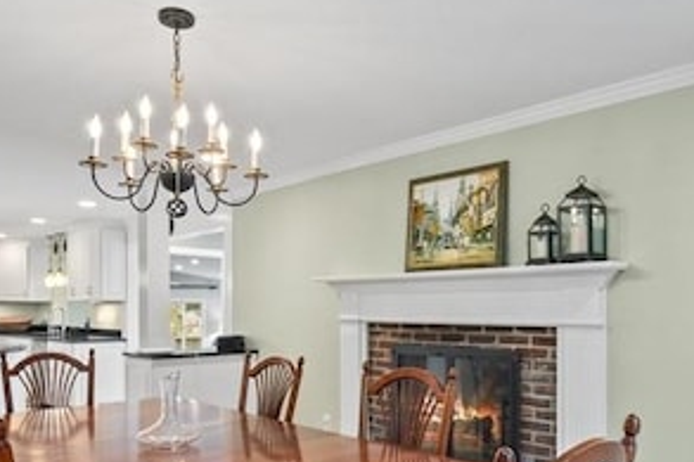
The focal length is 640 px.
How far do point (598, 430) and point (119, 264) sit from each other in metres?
5.94

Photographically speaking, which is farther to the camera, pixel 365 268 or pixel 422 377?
pixel 365 268

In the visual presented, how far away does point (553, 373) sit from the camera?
3261 millimetres

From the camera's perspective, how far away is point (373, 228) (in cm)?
446

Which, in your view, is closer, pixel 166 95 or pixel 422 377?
pixel 422 377

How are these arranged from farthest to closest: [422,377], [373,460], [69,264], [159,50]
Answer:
[69,264] > [159,50] > [422,377] > [373,460]

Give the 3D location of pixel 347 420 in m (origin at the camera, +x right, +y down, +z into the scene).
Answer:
(0.00, 1.34, 4.37)

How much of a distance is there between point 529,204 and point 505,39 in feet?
3.57

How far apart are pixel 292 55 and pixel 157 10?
0.61 metres

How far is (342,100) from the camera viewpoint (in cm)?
344

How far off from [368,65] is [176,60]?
828 millimetres

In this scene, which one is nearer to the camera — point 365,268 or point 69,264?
point 365,268

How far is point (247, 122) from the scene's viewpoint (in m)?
3.76

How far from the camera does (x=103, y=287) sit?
24.1 feet

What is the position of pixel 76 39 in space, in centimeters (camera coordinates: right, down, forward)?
(-105, -72, 266)

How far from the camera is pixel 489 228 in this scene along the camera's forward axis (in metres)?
3.66

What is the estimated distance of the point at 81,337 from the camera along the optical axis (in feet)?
25.0

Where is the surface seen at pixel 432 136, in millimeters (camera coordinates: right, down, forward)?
(529, -554, 4061)

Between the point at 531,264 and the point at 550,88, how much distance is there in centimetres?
86

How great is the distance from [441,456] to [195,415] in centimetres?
121

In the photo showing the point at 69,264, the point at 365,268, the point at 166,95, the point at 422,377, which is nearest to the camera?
the point at 422,377

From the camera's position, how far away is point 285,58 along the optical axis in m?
2.87

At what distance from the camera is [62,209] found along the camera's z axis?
6672mm
